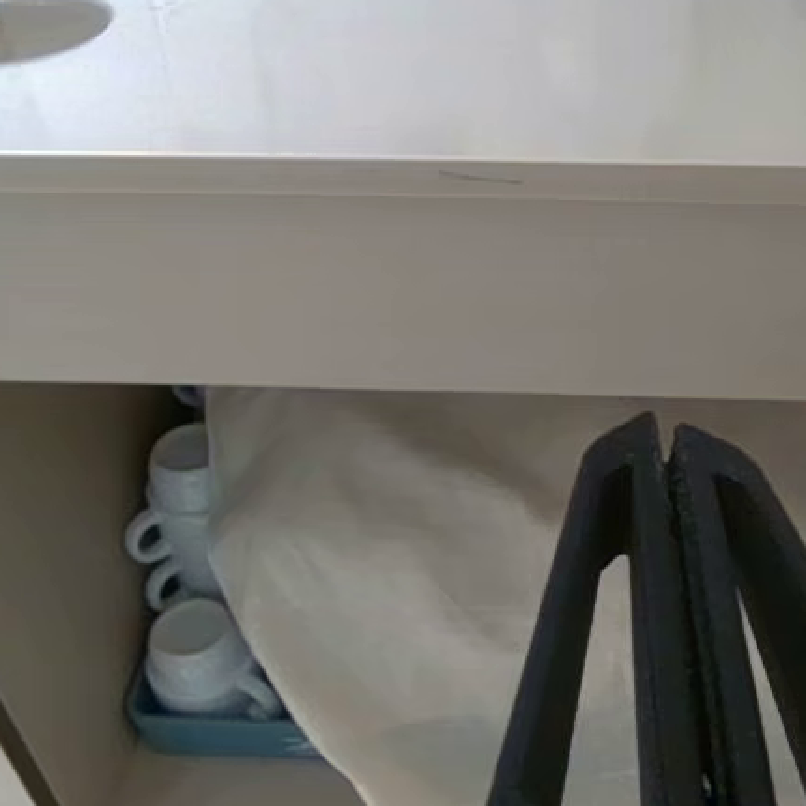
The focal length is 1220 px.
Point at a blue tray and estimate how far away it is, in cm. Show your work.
Location: (180, 735)
Edges: (127, 702), (284, 757)
Size in pixels = sqrt((284 - 127)^2 + (757 - 702)^2) = 166 px
True size ≈ 11.5 cm
Depth = focal length * true size / size in pixels = 1220 * 11.5 / 166 = 84.5 cm
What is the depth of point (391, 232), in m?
0.454
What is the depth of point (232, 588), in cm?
78.2
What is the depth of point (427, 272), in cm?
46.5
